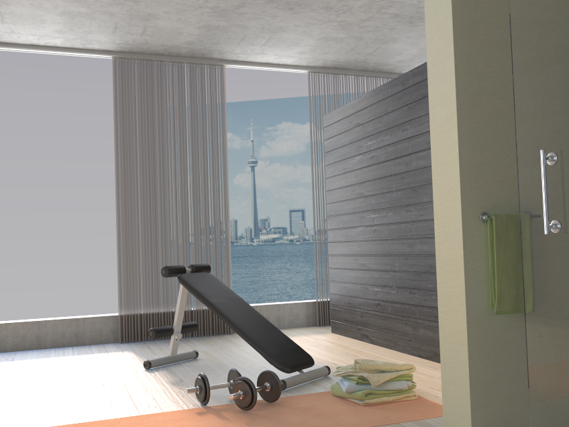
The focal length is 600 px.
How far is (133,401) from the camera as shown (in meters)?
3.37

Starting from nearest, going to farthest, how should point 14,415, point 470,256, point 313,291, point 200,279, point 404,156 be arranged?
point 470,256 → point 14,415 → point 200,279 → point 404,156 → point 313,291

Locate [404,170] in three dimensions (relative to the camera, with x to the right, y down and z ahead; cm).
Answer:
(92, -32, 457)

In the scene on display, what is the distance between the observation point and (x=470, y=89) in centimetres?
261

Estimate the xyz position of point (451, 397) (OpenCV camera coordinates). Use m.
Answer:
(0.74, 0.81, 2.63)

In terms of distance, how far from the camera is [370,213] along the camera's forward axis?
5.07 metres

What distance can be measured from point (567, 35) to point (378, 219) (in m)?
2.97

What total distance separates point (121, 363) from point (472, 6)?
3.50 m

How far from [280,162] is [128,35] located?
30.6 metres

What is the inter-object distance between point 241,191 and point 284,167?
2968 millimetres

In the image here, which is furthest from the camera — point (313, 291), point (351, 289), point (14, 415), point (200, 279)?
point (313, 291)

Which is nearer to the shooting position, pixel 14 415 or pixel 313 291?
pixel 14 415

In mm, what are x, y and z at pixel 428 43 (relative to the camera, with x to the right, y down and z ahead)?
(663, -784, 2771)

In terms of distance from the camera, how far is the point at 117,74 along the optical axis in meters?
5.70

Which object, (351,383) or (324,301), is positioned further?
(324,301)

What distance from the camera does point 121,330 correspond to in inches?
220

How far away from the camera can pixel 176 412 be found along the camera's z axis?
3113 mm

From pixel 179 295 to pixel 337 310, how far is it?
186cm

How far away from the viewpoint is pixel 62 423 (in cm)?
298

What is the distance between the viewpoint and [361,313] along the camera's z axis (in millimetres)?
5242

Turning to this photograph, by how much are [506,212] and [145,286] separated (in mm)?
3867

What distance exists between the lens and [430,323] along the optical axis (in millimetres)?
4280

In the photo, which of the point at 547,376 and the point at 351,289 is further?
the point at 351,289
